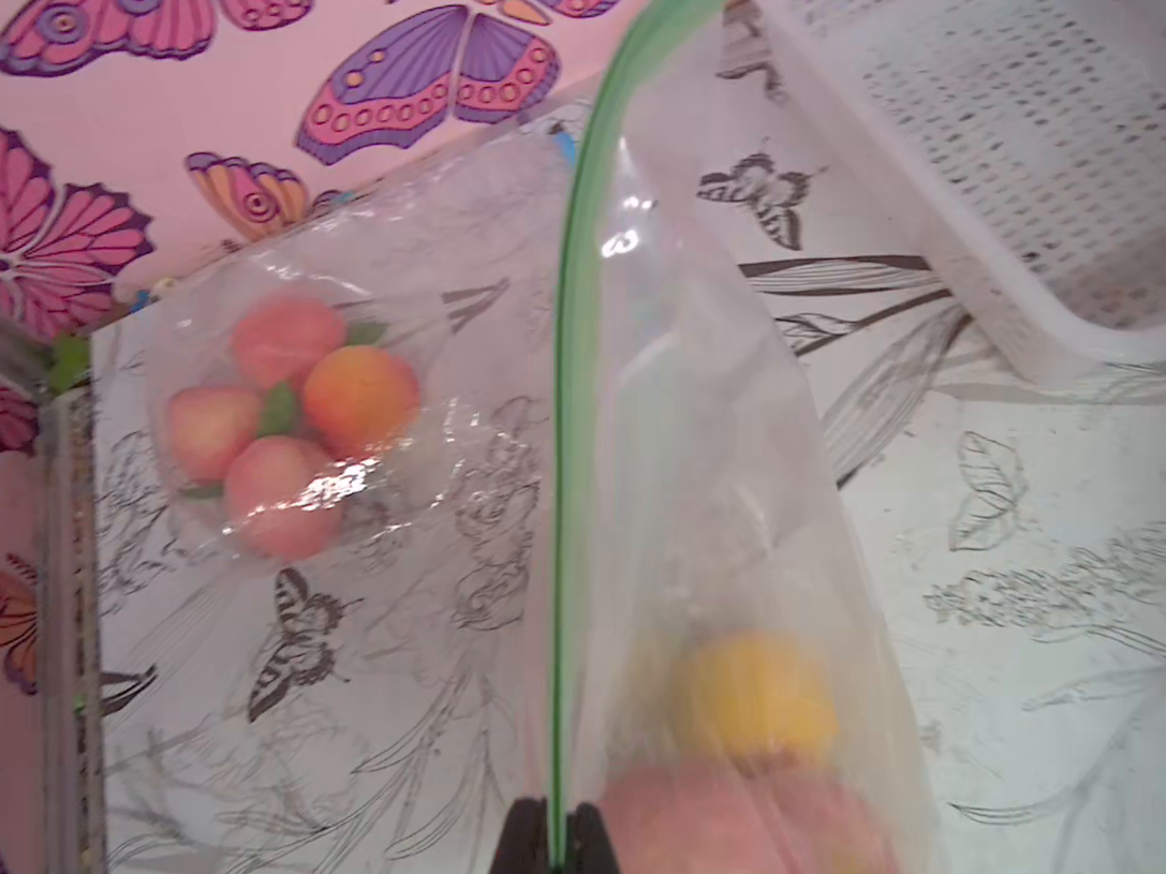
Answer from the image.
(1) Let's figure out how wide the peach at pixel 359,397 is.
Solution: 2.6 in
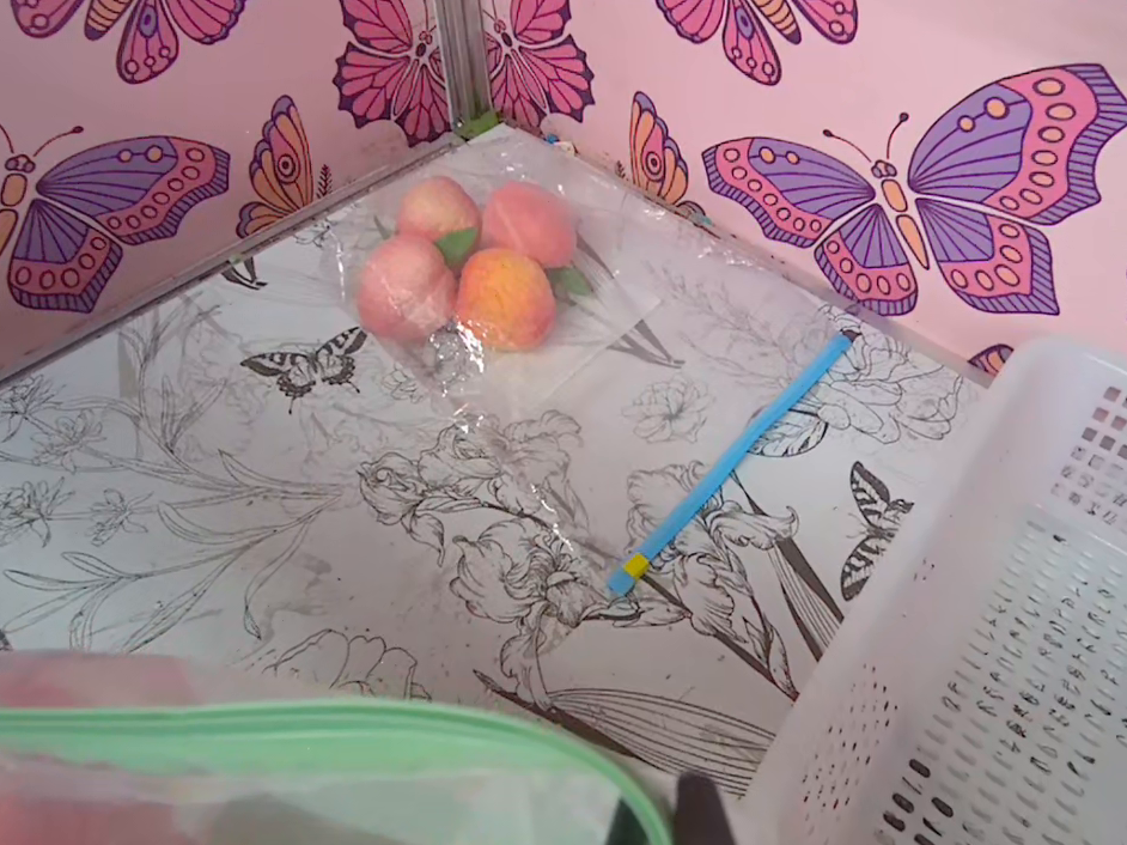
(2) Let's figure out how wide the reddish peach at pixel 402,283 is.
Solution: 2.5 in
